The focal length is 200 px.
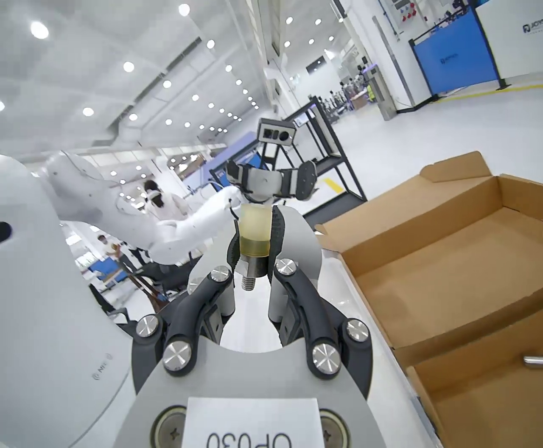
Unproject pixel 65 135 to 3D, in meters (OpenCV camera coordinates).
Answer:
(-3.687, -1.626, 3.705)

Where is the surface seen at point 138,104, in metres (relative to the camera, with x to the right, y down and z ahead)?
(-2.642, -2.508, 4.315)

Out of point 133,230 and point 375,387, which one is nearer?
point 375,387

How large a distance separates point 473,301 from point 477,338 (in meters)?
0.088

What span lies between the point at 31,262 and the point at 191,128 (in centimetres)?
661.6

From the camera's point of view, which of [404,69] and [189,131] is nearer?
[404,69]

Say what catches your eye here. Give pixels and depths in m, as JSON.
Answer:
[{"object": "cream rubber stud", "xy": [256, 228], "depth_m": 0.118}]

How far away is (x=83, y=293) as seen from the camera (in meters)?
0.312

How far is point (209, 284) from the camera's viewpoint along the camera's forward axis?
0.085 metres

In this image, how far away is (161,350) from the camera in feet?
0.224

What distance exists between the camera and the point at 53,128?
11.185 feet

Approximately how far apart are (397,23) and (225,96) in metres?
4.414

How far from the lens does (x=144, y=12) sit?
2762mm

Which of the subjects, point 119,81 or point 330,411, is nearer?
point 330,411

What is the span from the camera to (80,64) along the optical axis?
2.818 metres

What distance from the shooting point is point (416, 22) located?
2.485 meters

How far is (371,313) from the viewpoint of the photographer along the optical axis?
248 mm

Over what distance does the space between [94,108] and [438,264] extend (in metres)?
5.203
